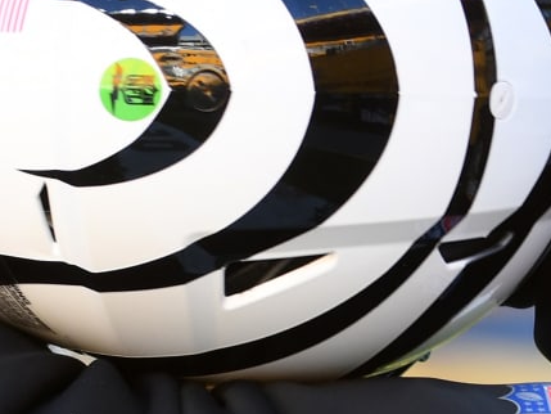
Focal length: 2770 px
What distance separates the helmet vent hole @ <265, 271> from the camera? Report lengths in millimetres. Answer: 1021 millimeters
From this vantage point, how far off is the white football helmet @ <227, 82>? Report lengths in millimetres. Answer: 995 millimeters
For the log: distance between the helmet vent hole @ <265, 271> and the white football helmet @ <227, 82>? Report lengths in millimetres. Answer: 73 millimeters
